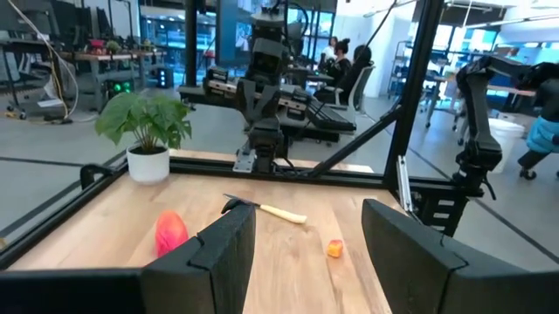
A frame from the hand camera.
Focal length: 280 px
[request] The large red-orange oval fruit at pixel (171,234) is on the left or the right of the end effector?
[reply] left
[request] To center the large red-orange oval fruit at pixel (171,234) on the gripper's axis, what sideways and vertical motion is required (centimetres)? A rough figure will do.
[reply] left 18 centimetres; down 21 centimetres
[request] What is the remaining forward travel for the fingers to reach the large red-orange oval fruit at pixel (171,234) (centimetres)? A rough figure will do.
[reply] 28 centimetres
